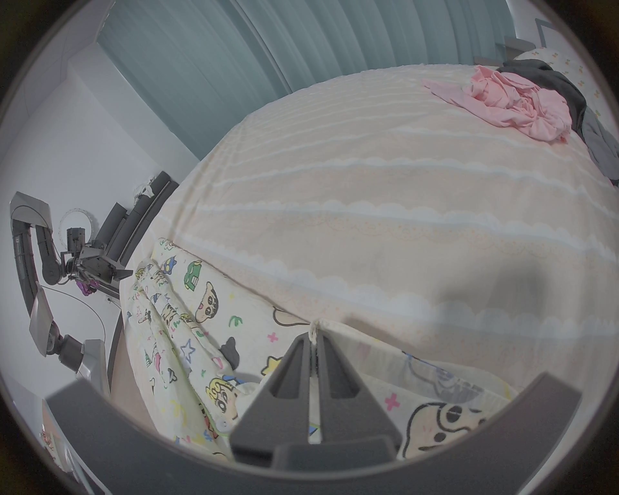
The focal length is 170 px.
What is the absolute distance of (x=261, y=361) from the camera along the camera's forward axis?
0.11 metres

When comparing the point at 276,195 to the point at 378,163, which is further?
the point at 276,195

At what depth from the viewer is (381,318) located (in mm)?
99

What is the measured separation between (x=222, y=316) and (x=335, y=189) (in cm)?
18.3

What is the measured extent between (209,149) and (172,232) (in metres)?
2.00

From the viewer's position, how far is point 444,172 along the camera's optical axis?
130 millimetres

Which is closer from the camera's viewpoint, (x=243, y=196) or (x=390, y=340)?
(x=390, y=340)

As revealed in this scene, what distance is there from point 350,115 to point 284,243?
314 mm

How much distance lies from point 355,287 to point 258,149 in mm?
427

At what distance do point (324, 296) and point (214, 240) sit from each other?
203mm

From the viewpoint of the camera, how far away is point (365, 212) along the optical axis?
0.15 meters

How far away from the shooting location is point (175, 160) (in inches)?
62.95

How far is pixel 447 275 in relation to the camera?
92 millimetres

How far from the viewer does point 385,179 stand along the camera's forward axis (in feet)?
0.52

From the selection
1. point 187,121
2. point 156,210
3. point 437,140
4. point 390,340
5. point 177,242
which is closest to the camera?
point 390,340

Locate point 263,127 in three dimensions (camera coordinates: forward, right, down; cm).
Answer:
(52.9, -16.8, -44.9)

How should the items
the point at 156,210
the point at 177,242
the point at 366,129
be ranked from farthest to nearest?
the point at 156,210, the point at 177,242, the point at 366,129

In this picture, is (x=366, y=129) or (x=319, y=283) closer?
(x=319, y=283)

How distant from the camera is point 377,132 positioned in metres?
0.21

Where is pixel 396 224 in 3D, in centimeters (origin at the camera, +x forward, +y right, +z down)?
(12.7, 7.2, -1.9)

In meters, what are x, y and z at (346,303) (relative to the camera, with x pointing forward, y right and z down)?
(0.114, 0.027, 0.040)

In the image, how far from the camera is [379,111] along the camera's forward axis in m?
0.25

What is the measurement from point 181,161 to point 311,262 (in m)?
2.50
